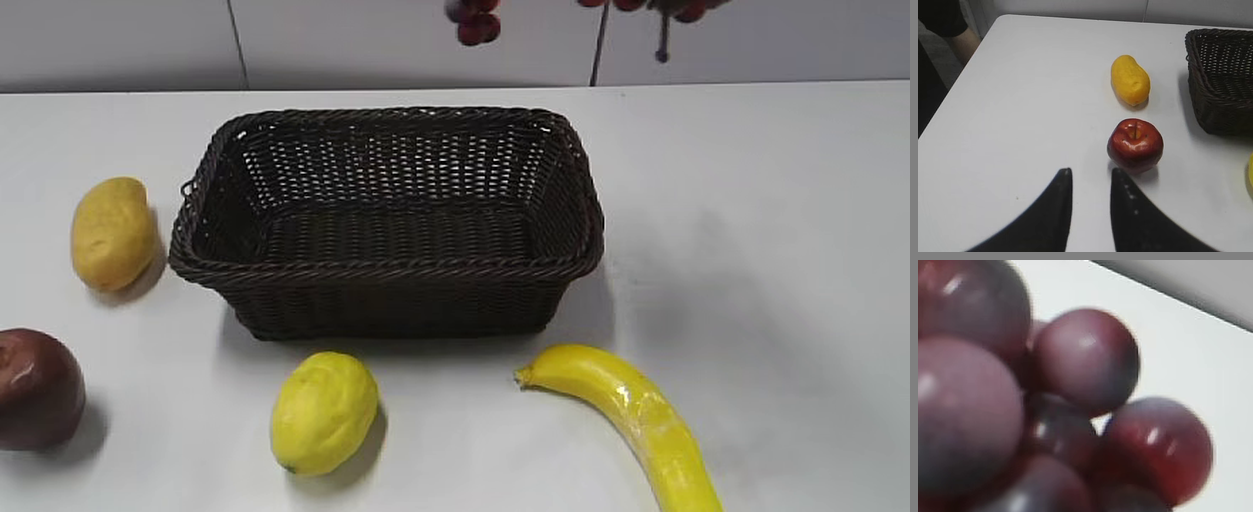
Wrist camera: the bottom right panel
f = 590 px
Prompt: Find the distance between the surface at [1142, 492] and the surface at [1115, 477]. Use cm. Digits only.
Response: 0.7

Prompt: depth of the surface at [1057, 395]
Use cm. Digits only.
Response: 9.9

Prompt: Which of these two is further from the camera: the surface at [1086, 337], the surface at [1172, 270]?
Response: surface at [1172, 270]

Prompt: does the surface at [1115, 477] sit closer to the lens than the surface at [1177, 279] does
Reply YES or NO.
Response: YES

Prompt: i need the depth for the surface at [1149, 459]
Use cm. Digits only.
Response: 9.9

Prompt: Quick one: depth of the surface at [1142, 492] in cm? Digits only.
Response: 9.5

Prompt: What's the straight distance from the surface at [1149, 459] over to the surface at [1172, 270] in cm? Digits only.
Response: 39.1

